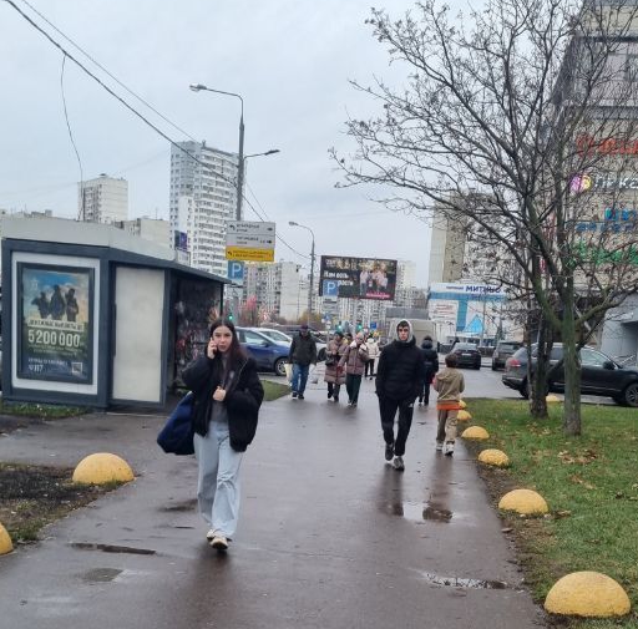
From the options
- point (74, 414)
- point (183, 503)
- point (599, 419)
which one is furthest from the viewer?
point (599, 419)

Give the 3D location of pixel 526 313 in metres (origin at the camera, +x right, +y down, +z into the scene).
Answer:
(4.34, -0.01, 14.42)

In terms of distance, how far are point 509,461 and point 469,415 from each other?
5.29 meters

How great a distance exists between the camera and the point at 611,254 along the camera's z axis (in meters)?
11.0

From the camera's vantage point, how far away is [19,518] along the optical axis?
17.7 ft

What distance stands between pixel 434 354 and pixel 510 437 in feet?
13.0

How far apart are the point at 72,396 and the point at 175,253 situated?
4.26m

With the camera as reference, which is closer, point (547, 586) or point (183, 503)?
point (547, 586)

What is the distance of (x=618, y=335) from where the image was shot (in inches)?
1534

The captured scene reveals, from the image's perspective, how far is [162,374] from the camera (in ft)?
38.1

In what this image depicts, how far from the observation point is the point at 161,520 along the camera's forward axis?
5.68 meters

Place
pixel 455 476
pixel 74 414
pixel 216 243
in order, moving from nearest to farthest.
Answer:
pixel 455 476 < pixel 74 414 < pixel 216 243

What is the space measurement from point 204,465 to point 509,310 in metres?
11.0

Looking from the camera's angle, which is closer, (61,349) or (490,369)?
(61,349)

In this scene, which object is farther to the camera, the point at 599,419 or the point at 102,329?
the point at 599,419

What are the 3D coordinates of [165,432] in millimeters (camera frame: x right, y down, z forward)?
(-1192, 919, 5215)

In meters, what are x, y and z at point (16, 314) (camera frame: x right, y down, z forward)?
(-5.17, 0.01, 11.62)

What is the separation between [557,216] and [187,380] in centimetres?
803

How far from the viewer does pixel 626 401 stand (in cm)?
1978

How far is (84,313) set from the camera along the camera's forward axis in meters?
11.5

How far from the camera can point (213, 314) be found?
14.8m

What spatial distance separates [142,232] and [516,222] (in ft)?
123

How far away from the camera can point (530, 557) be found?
5.20m
